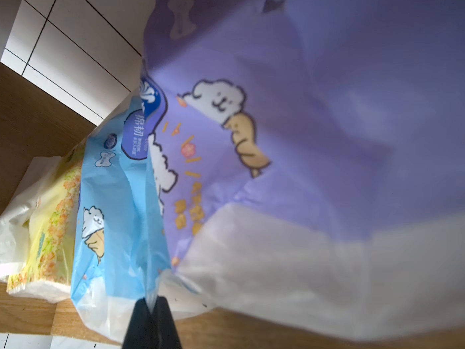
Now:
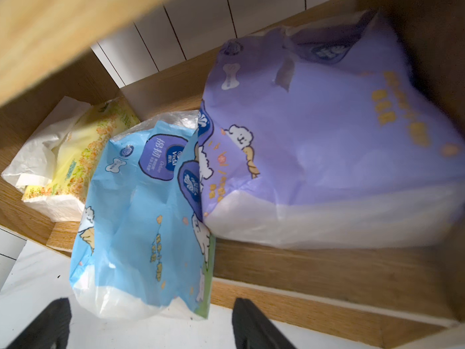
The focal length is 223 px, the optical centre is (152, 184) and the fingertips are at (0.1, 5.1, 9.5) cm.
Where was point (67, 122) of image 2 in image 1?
[36, 186]
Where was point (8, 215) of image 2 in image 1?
out of view
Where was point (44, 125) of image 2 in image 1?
[14, 197]
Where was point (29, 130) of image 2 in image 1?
[0, 208]
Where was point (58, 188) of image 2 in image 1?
[31, 272]
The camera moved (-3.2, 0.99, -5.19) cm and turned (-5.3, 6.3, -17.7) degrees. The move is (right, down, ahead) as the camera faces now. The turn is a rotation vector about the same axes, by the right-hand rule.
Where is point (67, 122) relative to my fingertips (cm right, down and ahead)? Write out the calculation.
In image 1: (36, 186)
Lens distortion: small
With the camera's turn undone = (36, 186) rotated by (5.3, -6.3, 17.7) degrees = (10, 123)
Shift in x = 10 - 67 = -57 px
Pixels from centre = 10 - 152 = -142 px
Depth = (focal length * move right - pixels from centre * move ahead) / shift = (223 * (-3.2) - (-142) * (-5.19)) / (-57) = (-713.6 - 736.98) / (-57) = -1450.58 / (-57) = 25.4 cm
Right of the camera ~ -9.7 cm
Down from the camera ~ -6.6 cm
Offset = (right, down, depth) - fingertips = (-9.7, -6.6, 25.4) - (0.1, 5.1, 9.5) = (-9.8, -11.7, 15.9) cm
Between the fingers? no
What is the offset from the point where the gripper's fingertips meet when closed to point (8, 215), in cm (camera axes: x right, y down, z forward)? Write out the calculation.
In image 1: out of view, so can't triangulate
Estimated depth ~ 24.1 cm
Right of the camera ~ -15.6 cm
Down from the camera ~ 3.1 cm
Offset = (right, down, depth) - fingertips = (-15.6, 3.1, 24.1) - (0.1, 5.1, 9.5) = (-15.7, -2.0, 14.6) cm
Between the fingers? no
